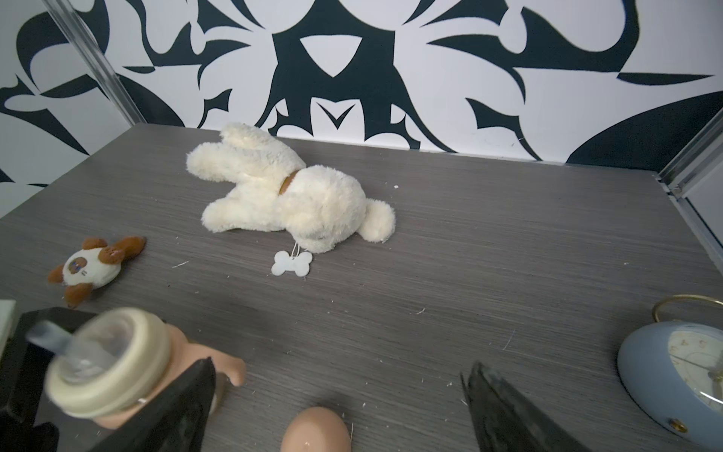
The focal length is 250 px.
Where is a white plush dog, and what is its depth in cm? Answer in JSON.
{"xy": [312, 201], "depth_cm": 28.5}
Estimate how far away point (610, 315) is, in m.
0.275
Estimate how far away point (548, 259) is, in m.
0.324
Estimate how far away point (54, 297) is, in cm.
35.6
